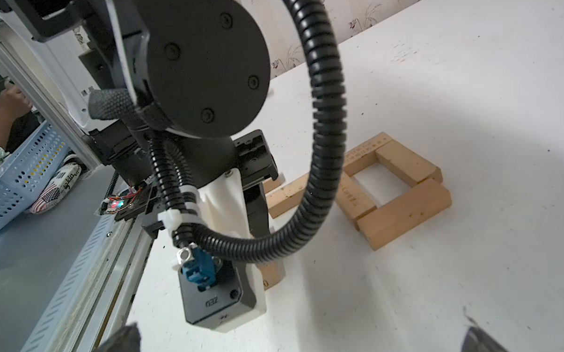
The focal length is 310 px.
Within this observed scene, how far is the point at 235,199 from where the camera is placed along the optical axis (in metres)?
0.21

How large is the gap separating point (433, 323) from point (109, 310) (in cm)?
34.8

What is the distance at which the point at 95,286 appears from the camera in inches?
16.94

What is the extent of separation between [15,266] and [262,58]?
2.356ft

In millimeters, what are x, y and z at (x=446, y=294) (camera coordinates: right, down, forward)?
(107, 72, 204)

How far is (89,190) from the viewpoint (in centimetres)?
76.7

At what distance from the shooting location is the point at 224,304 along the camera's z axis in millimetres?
162

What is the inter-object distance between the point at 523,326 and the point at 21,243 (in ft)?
2.89

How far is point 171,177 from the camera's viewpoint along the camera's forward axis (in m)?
0.17

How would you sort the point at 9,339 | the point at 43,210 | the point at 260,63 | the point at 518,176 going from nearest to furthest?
the point at 260,63
the point at 518,176
the point at 9,339
the point at 43,210

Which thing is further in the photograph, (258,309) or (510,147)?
(510,147)

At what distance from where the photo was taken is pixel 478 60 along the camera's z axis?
1.340 ft

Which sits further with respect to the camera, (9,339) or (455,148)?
(9,339)

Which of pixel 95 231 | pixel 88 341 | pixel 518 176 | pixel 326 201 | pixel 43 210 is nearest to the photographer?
pixel 326 201

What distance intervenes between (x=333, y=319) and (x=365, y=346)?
0.03 m

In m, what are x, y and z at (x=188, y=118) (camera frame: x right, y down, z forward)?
(-0.038, -0.022, 0.130)

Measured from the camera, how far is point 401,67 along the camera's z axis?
506mm

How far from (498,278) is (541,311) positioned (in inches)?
1.05

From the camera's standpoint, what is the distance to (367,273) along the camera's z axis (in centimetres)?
24.5

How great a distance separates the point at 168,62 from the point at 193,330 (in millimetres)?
238

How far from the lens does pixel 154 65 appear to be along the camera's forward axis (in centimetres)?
11.7

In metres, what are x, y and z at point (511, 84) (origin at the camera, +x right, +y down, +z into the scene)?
(0.254, -0.095, 0.337)

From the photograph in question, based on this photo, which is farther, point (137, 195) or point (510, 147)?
point (137, 195)
